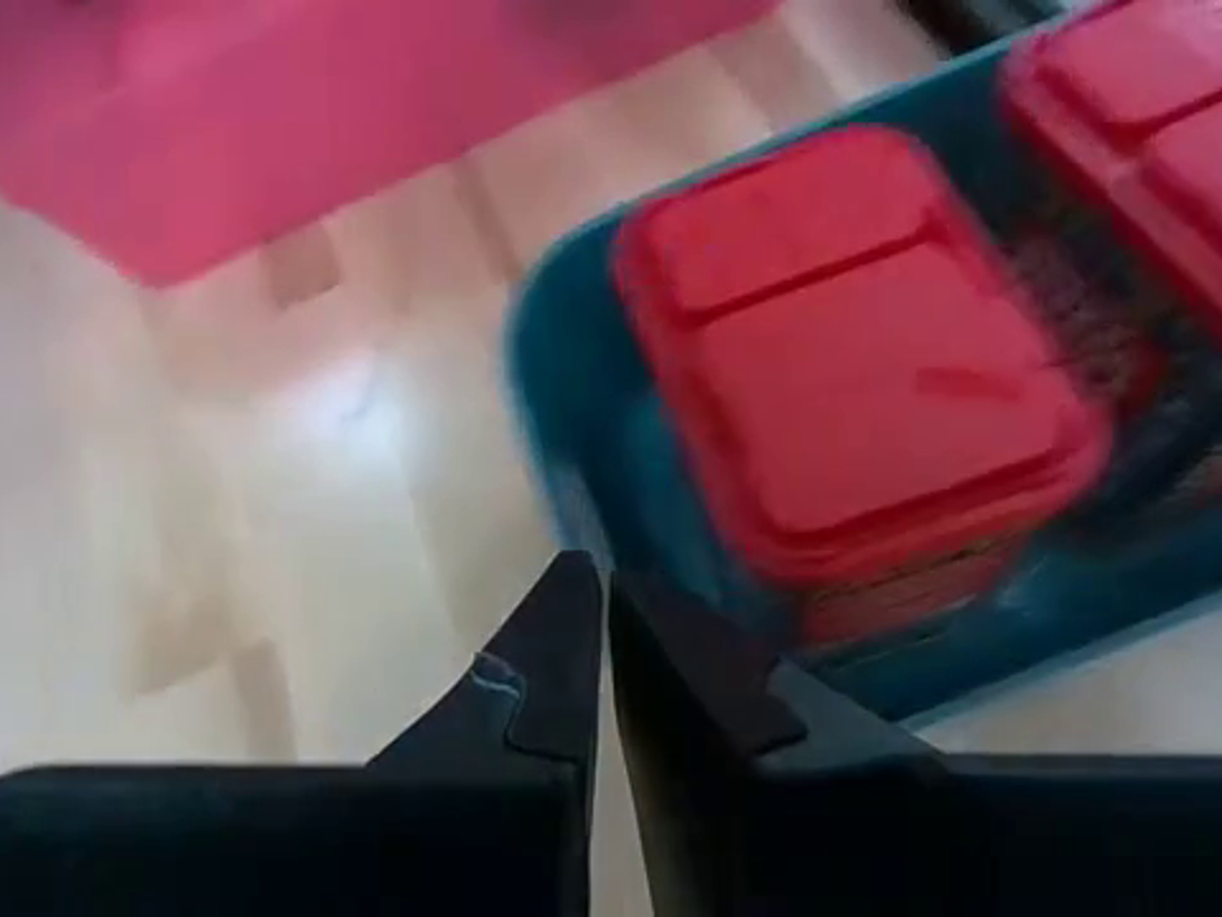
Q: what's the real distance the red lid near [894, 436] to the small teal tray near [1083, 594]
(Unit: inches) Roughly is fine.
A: 3
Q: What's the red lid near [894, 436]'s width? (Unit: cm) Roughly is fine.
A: 5
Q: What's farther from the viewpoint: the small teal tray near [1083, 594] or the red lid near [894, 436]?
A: small teal tray
